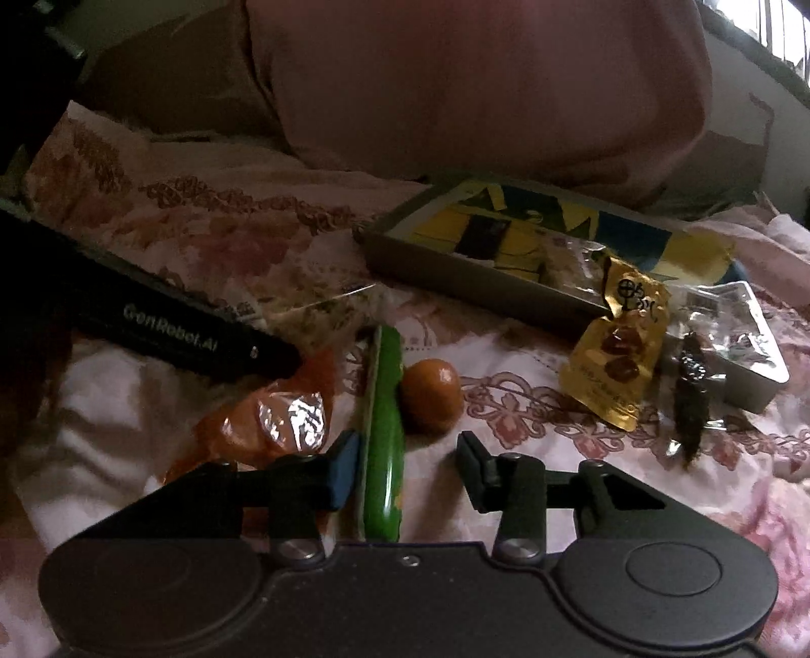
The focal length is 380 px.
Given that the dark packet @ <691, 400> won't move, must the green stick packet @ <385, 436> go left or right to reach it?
right

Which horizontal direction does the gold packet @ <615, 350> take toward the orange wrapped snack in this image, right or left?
left

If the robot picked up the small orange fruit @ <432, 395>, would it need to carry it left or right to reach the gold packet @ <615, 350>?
right

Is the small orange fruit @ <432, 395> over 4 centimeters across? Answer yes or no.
no

